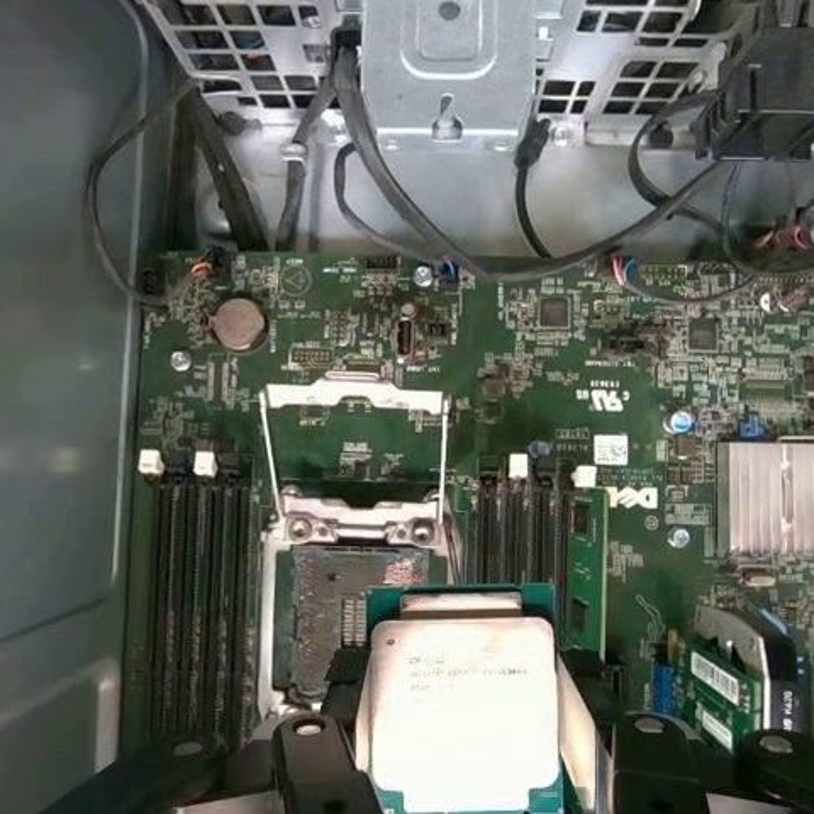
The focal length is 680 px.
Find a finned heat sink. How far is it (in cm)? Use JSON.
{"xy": [777, 497], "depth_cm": 24.8}
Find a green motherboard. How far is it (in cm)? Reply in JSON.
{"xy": [601, 367], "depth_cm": 26.2}
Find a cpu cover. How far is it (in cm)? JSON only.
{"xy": [355, 395], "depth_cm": 26.1}
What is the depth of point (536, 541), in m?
0.25
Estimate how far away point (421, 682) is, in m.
0.15
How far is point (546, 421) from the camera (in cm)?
26.0
